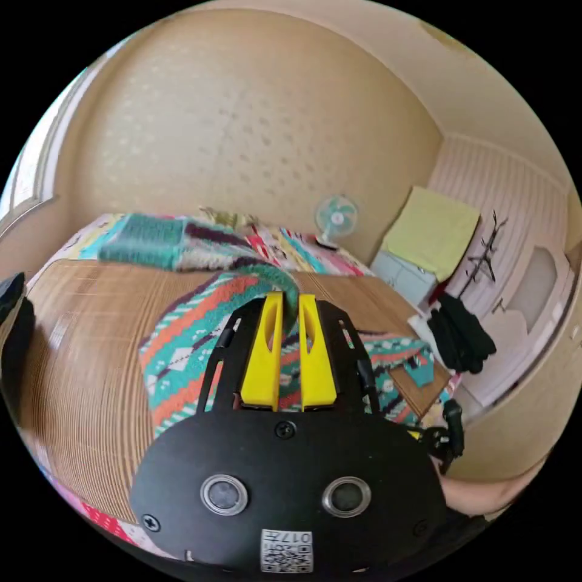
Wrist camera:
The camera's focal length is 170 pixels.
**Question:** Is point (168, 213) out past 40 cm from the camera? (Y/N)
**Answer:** Y.

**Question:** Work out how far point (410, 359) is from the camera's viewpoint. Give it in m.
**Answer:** 0.469 m or so.

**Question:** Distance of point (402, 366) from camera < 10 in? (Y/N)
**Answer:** N.

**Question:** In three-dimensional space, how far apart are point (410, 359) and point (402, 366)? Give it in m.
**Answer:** Looks like 0.038 m.

